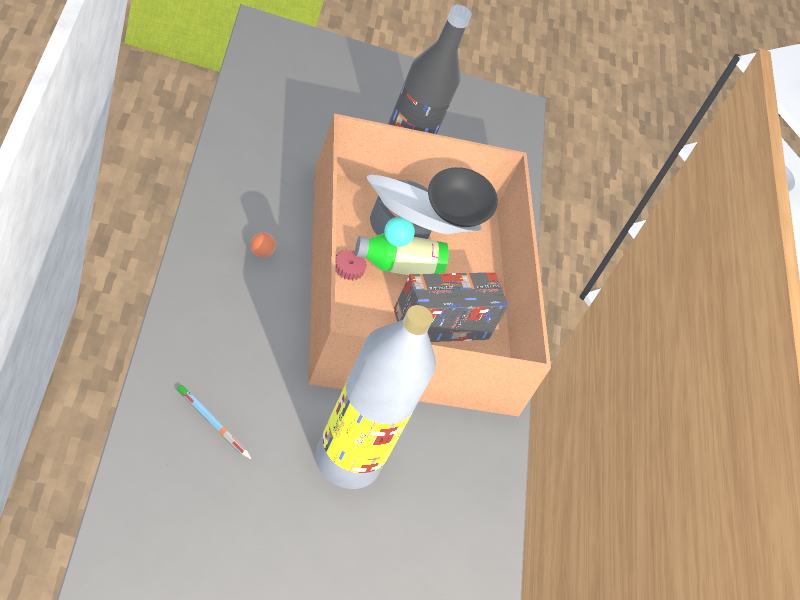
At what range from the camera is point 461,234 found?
1982mm

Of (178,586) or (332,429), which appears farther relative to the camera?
(332,429)

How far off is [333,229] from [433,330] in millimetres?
203

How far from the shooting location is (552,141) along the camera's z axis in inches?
143.53

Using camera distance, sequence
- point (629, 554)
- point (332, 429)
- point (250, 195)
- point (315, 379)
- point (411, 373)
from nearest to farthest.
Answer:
point (411, 373)
point (332, 429)
point (315, 379)
point (250, 195)
point (629, 554)

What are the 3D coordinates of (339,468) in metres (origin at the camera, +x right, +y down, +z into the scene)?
(-0.076, 0.210, 1.620)

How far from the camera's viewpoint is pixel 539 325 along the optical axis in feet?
5.792

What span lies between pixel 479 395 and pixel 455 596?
0.945ft

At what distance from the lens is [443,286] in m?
1.794

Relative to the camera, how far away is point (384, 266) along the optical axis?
185.8 cm

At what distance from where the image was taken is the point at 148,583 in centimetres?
149.2

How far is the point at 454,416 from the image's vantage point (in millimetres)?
1768

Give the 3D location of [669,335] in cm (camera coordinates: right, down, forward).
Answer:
(45.4, 6.0, 218.2)

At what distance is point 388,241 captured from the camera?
6.020 feet

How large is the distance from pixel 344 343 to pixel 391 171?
0.410 m

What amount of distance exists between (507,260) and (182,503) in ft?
2.120

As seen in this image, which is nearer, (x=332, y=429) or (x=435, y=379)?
(x=332, y=429)
